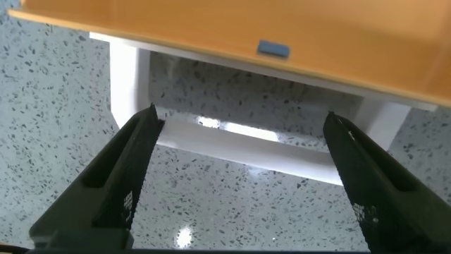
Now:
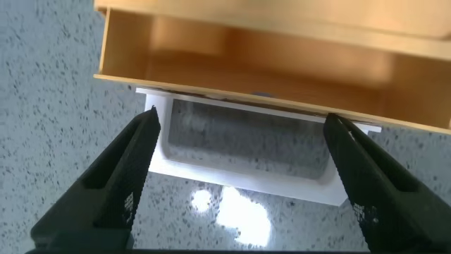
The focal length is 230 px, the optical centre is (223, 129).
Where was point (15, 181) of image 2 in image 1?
out of view
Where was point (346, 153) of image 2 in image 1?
on the gripper
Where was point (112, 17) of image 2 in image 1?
out of view
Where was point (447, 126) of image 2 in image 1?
out of view
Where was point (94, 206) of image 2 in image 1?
on the gripper
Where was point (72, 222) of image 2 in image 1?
on the gripper
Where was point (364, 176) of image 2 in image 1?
on the gripper
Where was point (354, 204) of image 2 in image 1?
on the gripper
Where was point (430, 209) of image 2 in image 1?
on the gripper
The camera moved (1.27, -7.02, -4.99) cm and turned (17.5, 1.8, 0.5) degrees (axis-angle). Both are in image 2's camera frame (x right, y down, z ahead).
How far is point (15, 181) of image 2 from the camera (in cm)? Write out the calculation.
Same point in image 1: out of view, so can't triangulate
Estimated depth ≈ 21.2 cm
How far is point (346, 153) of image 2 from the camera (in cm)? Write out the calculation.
Same point in image 1: it moves with the camera, so can't triangulate
Estimated depth ≈ 10.3 cm
